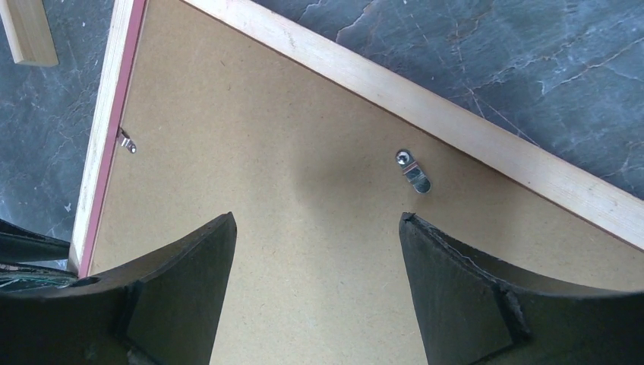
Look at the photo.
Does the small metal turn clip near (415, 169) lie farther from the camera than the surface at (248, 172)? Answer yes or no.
no
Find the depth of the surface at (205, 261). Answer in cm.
about 11 cm
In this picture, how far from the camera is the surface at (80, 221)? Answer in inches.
about 10 in
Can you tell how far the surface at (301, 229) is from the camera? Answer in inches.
about 8 in
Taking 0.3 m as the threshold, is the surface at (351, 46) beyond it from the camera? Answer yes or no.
no
